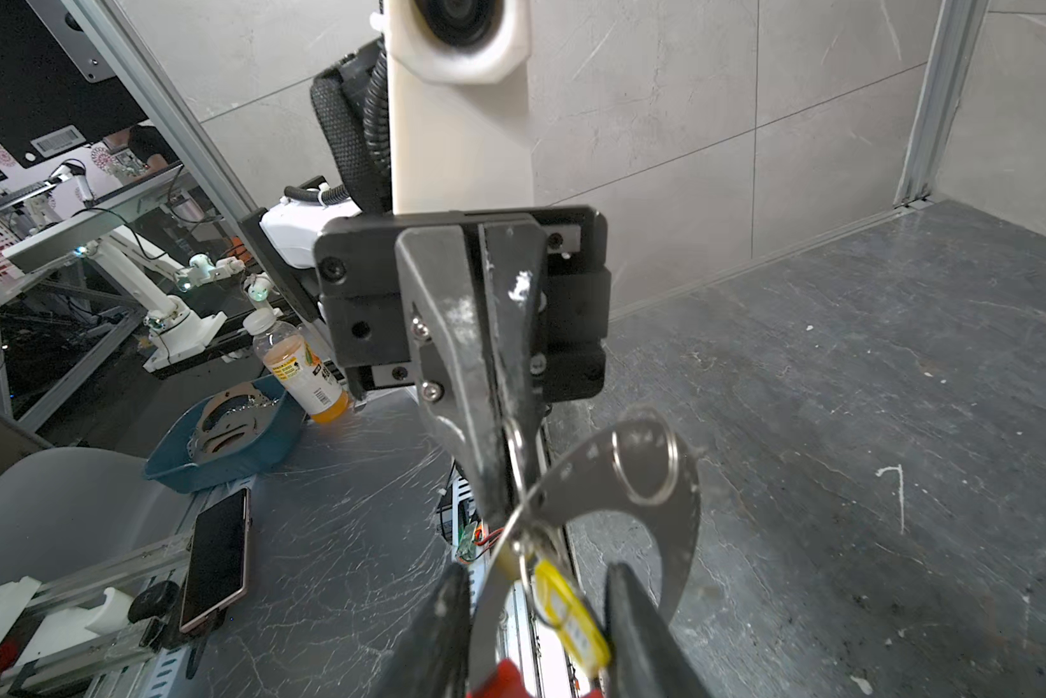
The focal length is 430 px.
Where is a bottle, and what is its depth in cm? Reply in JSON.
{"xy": [279, 344], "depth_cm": 64.5}
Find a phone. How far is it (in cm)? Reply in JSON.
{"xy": [215, 586], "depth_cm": 52.1}
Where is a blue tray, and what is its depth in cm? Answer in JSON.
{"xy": [168, 466], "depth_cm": 70.0}
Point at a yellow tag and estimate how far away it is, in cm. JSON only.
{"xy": [588, 655], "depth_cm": 7.3}
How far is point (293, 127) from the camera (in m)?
0.555
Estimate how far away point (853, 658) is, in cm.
33.2
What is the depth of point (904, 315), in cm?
54.5
